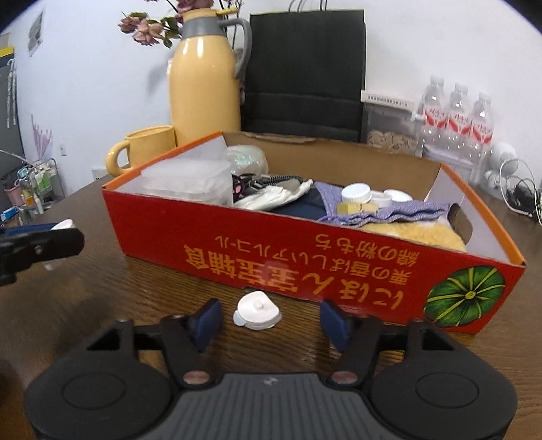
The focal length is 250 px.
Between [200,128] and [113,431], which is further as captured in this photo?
[200,128]

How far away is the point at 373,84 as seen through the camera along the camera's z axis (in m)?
0.457

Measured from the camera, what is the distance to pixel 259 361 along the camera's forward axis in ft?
0.451

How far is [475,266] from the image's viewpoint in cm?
10.8

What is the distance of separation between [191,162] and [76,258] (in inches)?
6.80

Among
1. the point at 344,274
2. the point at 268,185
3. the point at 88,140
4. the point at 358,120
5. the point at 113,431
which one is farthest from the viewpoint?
the point at 88,140

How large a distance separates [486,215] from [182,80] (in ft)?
1.576

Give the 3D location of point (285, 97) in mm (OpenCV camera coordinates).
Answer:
(28, -302, 458)

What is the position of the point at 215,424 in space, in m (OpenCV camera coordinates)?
(-0.011, 0.036, 0.040)

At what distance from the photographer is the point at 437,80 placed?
1.189 ft

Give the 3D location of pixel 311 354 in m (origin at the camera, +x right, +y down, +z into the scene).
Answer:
(0.024, 0.067, 0.141)

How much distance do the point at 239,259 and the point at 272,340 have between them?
57 mm

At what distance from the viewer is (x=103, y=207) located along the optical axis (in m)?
0.306

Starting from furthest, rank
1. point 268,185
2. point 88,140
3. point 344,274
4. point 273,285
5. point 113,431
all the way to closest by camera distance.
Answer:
point 88,140 > point 268,185 > point 273,285 > point 344,274 > point 113,431

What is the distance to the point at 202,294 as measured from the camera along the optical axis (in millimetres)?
180

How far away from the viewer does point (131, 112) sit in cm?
74.8

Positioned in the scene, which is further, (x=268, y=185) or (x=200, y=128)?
(x=200, y=128)

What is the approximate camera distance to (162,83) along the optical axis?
641 mm

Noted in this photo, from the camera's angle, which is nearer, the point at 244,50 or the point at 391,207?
the point at 391,207

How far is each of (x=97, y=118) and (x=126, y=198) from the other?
1078 mm

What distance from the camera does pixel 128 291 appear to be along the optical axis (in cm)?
17.9

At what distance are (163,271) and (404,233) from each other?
0.189m

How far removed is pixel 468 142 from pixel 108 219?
676mm
